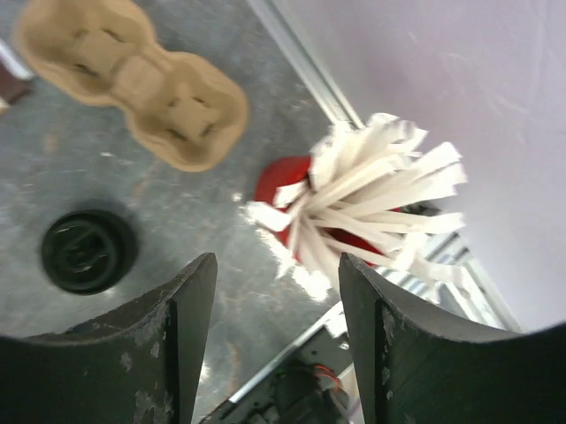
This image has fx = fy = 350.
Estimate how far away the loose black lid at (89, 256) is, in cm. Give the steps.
Physical span ≈ 8.7 cm
Opposite edges: (89, 209), (89, 294)
Span in pixels = 294 − 209 = 85 px
Depth = focal length × physical span ÷ span in pixels = 350 × 8.7 ÷ 85 = 35.8 cm
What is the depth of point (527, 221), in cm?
34.1
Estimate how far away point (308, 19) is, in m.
0.415
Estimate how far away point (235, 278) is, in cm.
43.1
